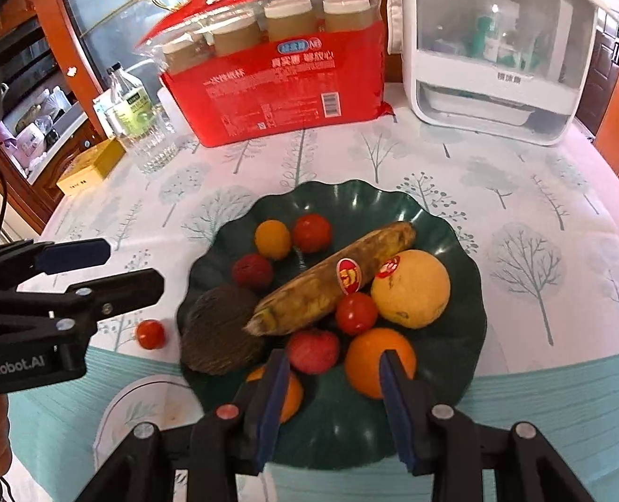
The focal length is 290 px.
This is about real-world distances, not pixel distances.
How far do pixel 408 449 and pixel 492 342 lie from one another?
0.536 ft

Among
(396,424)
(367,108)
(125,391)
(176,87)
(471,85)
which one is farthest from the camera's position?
(367,108)

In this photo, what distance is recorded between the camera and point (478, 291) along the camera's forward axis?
18.2cm

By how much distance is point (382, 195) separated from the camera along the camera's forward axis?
0.253 meters

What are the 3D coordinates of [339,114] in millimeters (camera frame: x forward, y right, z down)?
(365, 38, -191)

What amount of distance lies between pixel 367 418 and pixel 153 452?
146 millimetres

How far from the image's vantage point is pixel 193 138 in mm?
456

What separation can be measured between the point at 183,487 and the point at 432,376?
8.37 inches

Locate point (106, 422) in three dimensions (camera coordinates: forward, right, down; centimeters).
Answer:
(19.5, -21.0, 16.1)

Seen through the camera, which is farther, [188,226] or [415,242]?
[188,226]

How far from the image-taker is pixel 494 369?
0.552 feet

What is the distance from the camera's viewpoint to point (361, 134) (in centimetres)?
35.9

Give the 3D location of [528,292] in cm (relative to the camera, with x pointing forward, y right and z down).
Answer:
(19.5, 19.0, 3.1)

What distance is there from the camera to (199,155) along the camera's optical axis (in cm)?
41.1

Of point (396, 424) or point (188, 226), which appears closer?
point (396, 424)

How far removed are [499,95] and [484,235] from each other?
0.637 feet

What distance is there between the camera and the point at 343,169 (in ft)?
1.052

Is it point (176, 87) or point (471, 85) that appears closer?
point (471, 85)

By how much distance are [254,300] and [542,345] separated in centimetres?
22.9

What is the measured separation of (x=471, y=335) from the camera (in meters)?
0.165

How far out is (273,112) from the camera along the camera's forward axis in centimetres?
35.9

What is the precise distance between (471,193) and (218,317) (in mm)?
269

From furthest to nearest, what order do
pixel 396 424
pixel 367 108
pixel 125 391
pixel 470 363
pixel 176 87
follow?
pixel 367 108 → pixel 176 87 → pixel 125 391 → pixel 470 363 → pixel 396 424
